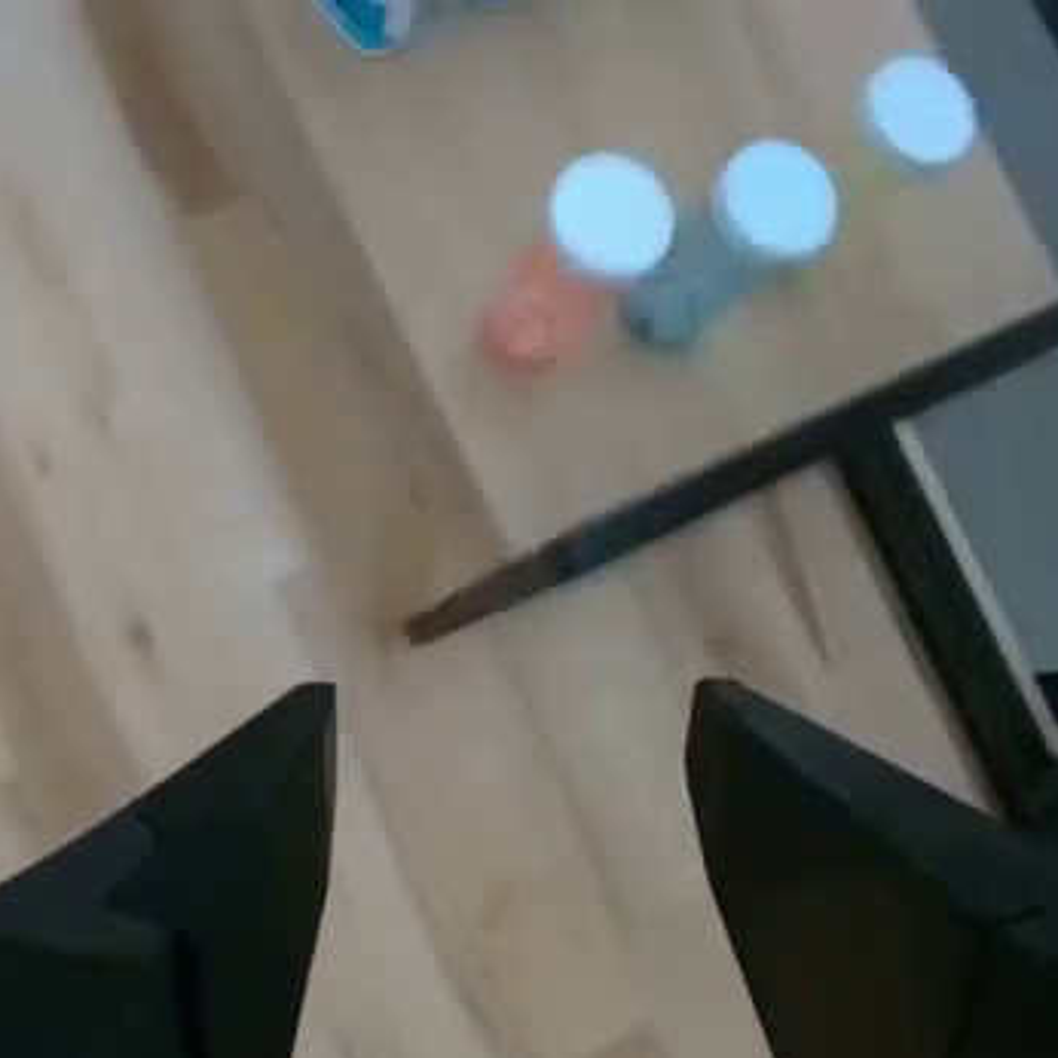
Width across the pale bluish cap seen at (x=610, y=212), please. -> 2.6 cm
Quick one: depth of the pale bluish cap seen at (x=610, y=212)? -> 20.3 cm
